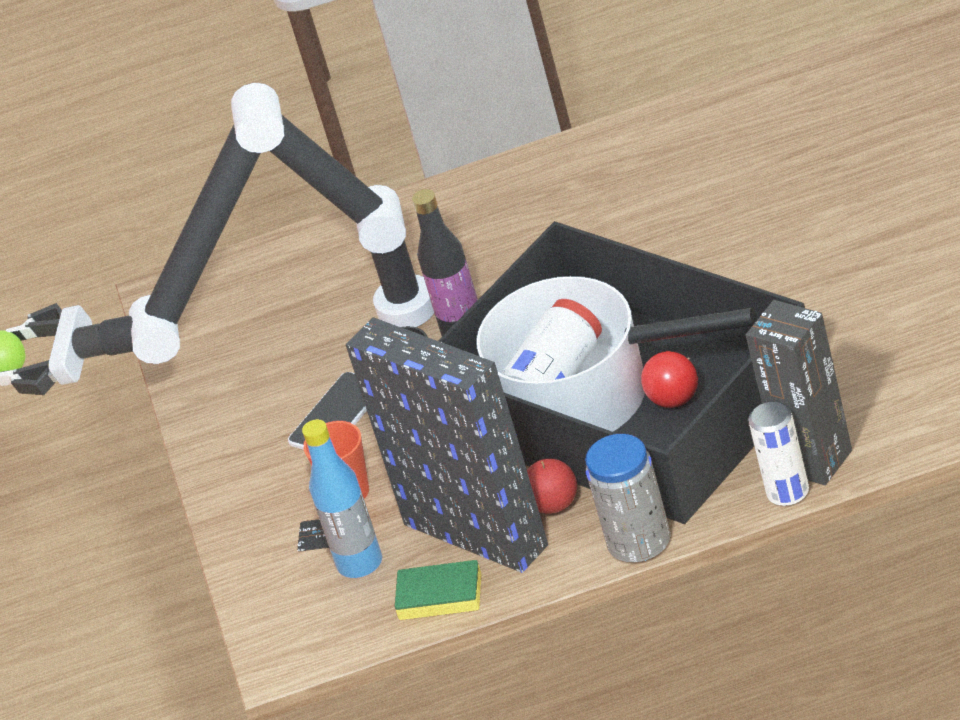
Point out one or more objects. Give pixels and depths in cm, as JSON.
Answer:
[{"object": "bottle", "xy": [442, 263], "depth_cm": 526.2}, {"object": "sponge", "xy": [438, 589], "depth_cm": 498.0}]

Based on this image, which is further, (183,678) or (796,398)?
(183,678)

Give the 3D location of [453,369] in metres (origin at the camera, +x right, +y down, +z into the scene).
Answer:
(-0.032, 0.011, 4.835)

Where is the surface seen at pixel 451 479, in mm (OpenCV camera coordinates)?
(-35, 146, 4964)

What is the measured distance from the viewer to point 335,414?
17.357ft

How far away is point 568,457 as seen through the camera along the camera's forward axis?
5073mm

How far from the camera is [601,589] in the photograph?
496.3 centimetres

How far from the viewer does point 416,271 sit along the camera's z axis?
5484 mm

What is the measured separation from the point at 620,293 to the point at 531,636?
3.191 ft

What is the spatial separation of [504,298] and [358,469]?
0.30 meters

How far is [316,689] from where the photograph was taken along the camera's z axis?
4946 millimetres

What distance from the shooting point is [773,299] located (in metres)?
5.11

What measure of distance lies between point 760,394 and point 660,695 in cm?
113.2

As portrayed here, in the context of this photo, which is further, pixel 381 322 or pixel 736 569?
pixel 736 569

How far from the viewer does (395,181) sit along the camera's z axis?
23.077 ft

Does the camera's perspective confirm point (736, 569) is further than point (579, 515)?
Yes

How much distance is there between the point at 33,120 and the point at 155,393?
6.827 ft

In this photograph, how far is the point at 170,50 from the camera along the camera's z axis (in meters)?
7.47
